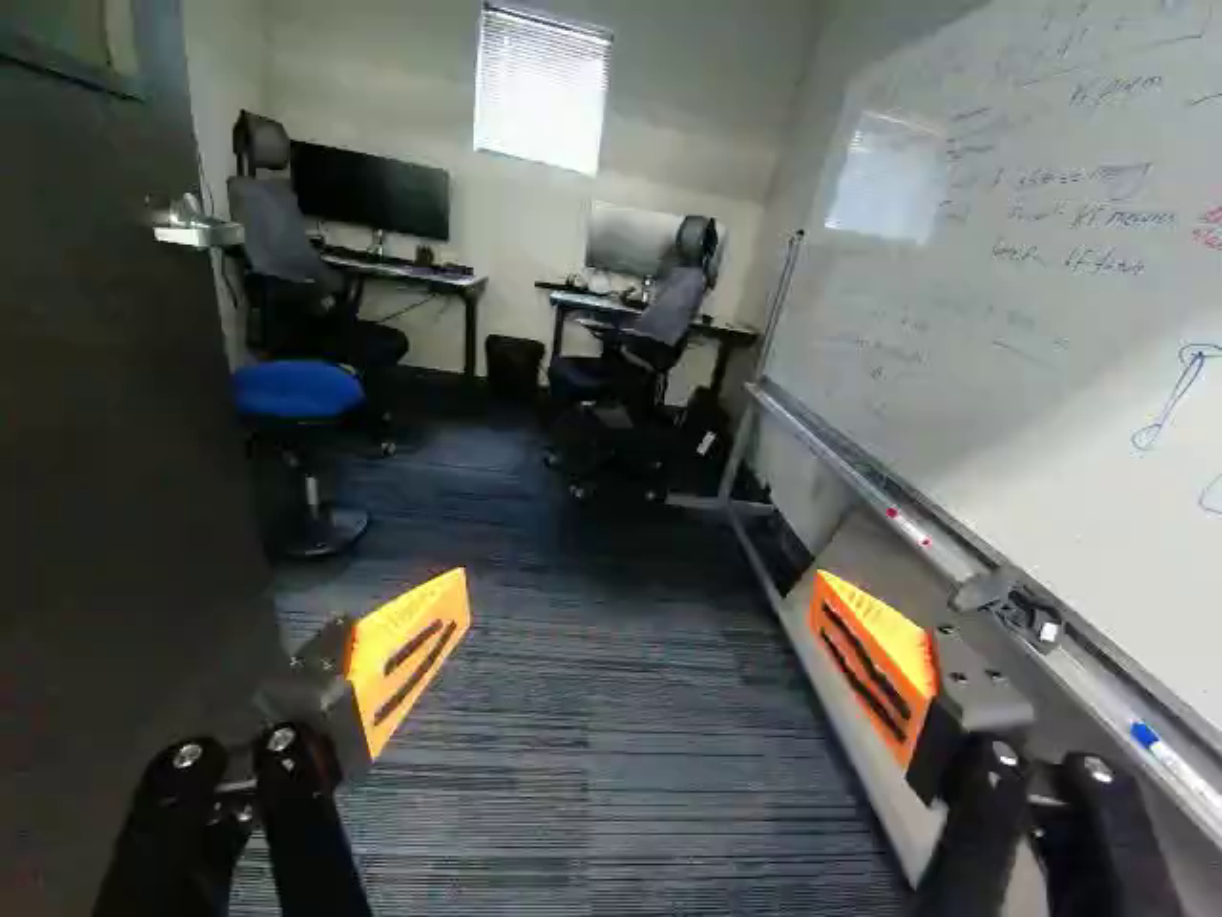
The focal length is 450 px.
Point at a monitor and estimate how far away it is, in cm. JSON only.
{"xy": [346, 186], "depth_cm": 246.6}
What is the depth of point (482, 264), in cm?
288.4
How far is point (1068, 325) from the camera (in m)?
0.71
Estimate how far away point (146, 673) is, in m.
0.61
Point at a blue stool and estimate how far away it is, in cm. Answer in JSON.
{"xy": [291, 400], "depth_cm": 123.5}
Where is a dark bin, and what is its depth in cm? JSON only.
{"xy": [516, 358], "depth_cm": 292.7}
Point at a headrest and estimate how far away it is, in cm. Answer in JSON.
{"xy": [260, 138], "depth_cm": 167.6}
